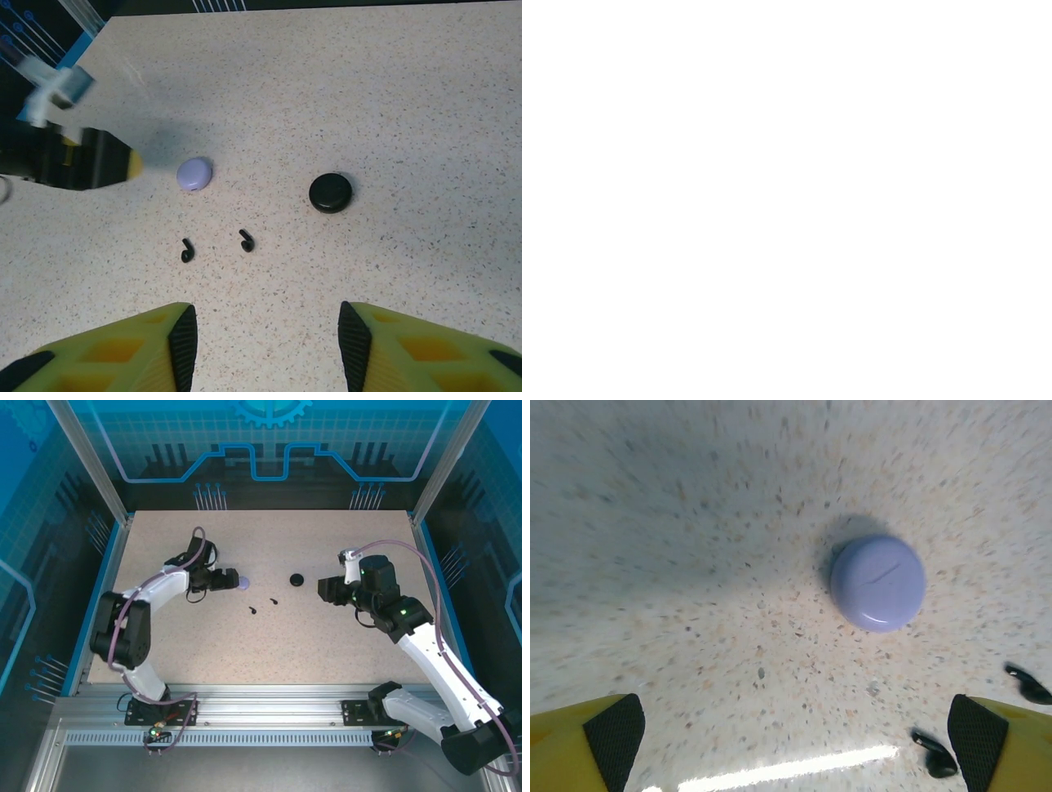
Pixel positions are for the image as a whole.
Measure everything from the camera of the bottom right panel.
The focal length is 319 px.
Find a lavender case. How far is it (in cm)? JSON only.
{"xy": [878, 583], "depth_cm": 15.2}
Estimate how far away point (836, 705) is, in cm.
17.0
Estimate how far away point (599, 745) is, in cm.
7.6
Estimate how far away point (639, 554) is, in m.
0.141
